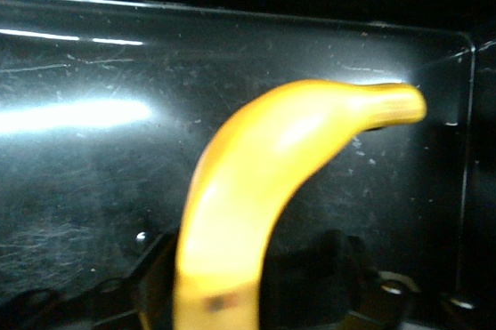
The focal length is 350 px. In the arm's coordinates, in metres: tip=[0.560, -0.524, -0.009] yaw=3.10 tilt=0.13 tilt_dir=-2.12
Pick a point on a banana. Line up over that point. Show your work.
Banana: at (254, 189)
Going straight down, the gripper lands at: (261, 261)
Gap right in the image ≈ -0.002 m
Gap up in the image ≈ 0.041 m
Image right, in the arm's axes = (cos(yaw), sin(yaw)) = (cos(3.10), sin(3.10)) = (-0.999, 0.042)
Image up, in the arm's axes = (-sin(yaw), cos(yaw)) = (-0.042, -0.999)
Move = gap right × image right + gap up × image up = -0.002 × (-0.999, 0.042) + 0.041 × (-0.042, -0.999) = (0.000, -0.041) m
Goal = tip + move = (0.560, -0.524) + (0.000, -0.041) = (0.560, -0.565) m
Distance to move = √(0.000² + (-0.041)²) = 0.041 m
Lined up before the move (within 0.02 m)? 0.041 ≥ 0.02, so no
